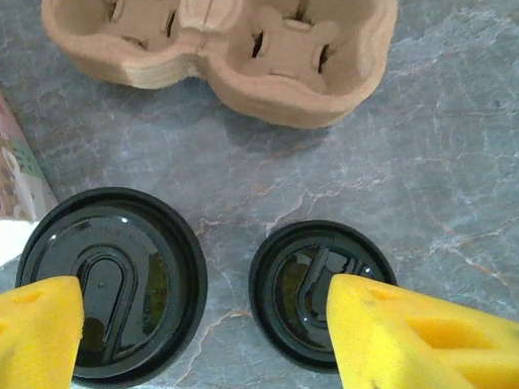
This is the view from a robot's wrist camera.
Input: If a spotlight sweeping sideways lit the round black plastic lid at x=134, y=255 first and then the brown moulded-pulp cup carrier, which way was it moving, right or left?
Output: Right
Input: If the brown moulded-pulp cup carrier were moved to the opposite side of the gripper, would it then be to the left of the gripper from the camera's view?
Output: Yes
Input: Suppose the lens is sharp at the distance of the brown moulded-pulp cup carrier. Is the round black plastic lid blurry from being in front of the focus or behind the focus?
Output: In front of the focus
Input: Applying a synthetic depth-of-field filter focused right near the lens, which would lose more detail, the brown moulded-pulp cup carrier or the round black plastic lid?
Output: The brown moulded-pulp cup carrier
Input: If the camera were level and pointing due south, would the round black plastic lid be toward the east or west?
Output: East
